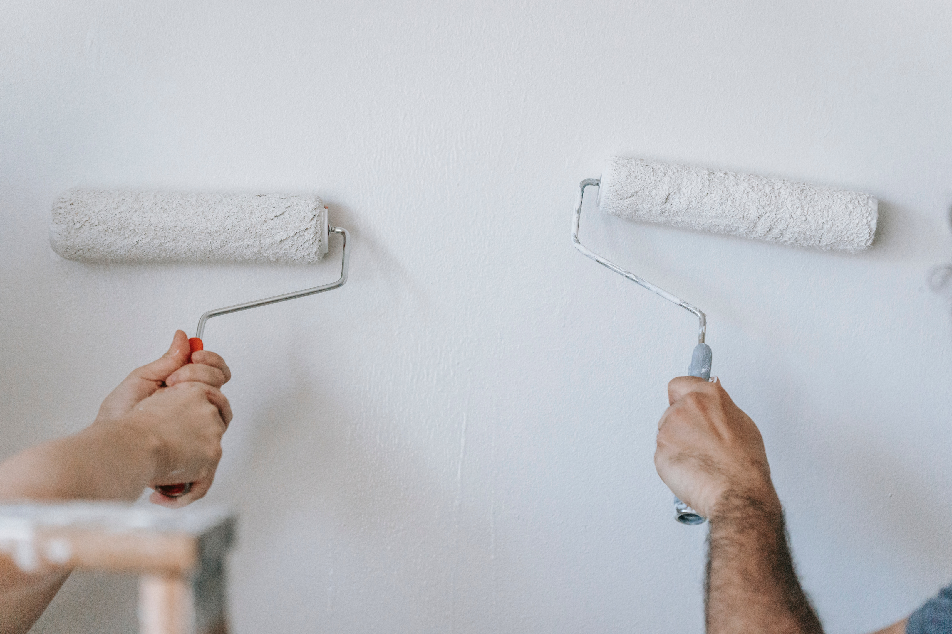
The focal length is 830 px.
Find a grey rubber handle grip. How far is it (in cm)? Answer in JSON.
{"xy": [705, 374], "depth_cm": 69.0}
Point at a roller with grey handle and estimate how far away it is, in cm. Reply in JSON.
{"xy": [724, 217], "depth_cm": 70.5}
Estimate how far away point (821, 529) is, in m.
0.771
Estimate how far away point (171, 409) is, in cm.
62.2
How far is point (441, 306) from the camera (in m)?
0.733
